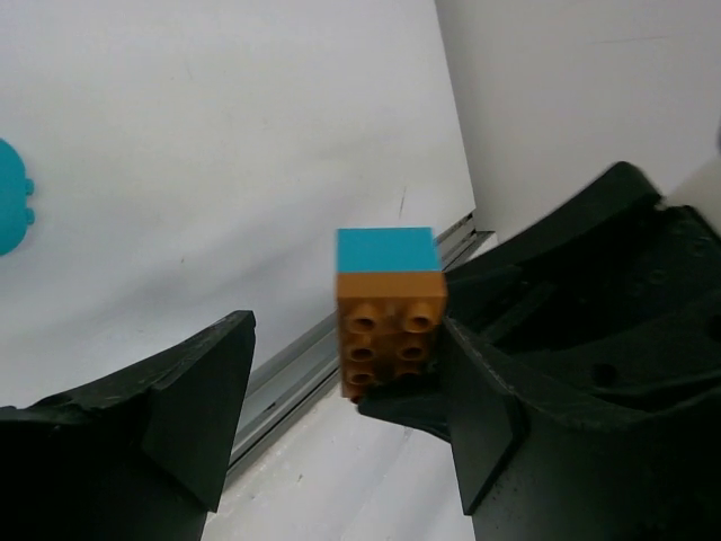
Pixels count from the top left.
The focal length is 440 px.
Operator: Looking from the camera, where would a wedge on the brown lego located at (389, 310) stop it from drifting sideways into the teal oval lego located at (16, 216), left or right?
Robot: Left
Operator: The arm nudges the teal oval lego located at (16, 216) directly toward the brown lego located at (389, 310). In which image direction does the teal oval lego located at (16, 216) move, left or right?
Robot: Right
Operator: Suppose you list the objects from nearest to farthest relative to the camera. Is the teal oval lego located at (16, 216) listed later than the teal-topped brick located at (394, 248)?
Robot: Yes
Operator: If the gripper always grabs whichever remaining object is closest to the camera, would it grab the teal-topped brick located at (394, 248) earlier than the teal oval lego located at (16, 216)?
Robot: Yes
